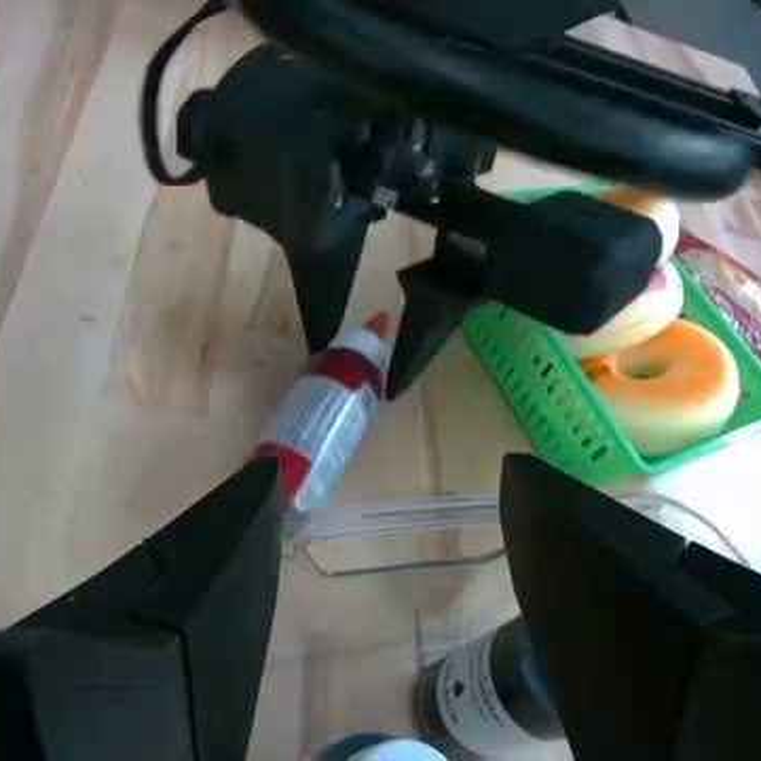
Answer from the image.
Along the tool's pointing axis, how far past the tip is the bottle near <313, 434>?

13.8 cm

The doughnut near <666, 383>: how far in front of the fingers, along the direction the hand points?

19.0 cm

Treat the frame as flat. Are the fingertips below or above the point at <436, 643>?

above

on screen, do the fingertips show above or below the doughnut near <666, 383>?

below

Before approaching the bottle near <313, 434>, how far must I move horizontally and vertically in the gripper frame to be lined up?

2.1 cm left and 5.6 cm down

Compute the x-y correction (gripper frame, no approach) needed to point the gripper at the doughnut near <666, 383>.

13.4 cm right and 5.6 cm down

